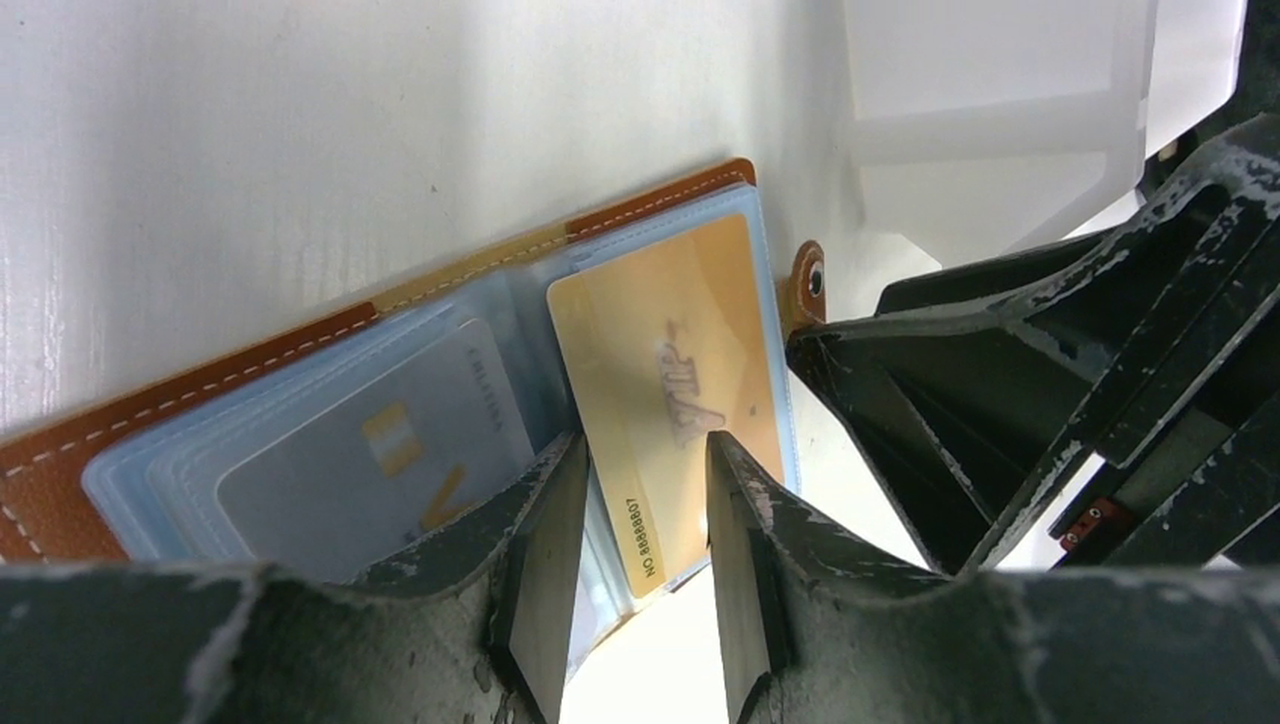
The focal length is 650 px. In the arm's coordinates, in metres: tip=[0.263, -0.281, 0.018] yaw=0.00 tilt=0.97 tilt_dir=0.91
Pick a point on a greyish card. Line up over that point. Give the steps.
Greyish card: pixel (378, 459)
Where the gripper would land: (625, 440)
Error right in the image ≈ -0.056 m
Error up in the image ≈ 0.008 m, ignoring height (the point only appears below the landing spot because of the viewpoint)
Image right, in the arm's axes = (cos(yaw), sin(yaw)) = (cos(0.00), sin(0.00)) = (1.000, 0.000)
Image up, in the arm's axes = (-sin(yaw), cos(yaw)) = (0.000, 1.000)
Move = error right × image right + error up × image up = -0.056 × (1.000, 0.000) + 0.008 × (0.000, 1.000) = (-0.056, 0.008) m
Goal = tip + move = (0.263, -0.281) + (-0.056, 0.008) = (0.207, -0.273) m
Distance to move = √((-0.056)² + 0.008²) = 0.057 m
Lined up before moving (within 0.02 m)? 0.057 ≥ 0.02, so no
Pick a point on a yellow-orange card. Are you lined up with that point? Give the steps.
Yellow-orange card: pixel (672, 385)
Where the gripper would land: (625, 440)
Error right in the image ≈ 0.014 m
Error up in the image ≈ 0.012 m
Image right, in the arm's axes = (cos(yaw), sin(yaw)) = (cos(0.00), sin(0.00)) = (1.000, 0.000)
Image up, in the arm's axes = (-sin(yaw), cos(yaw)) = (0.000, 1.000)
Move = error right × image right + error up × image up = 0.014 × (1.000, 0.000) + 0.012 × (0.000, 1.000) = (0.014, 0.012) m
Goal = tip + move = (0.263, -0.281) + (0.014, 0.012) = (0.277, -0.269) m
Distance to move = √(0.014² + 0.012²) = 0.018 m
Lined up (within 0.02 m)? 0.018 < 0.02, so yes
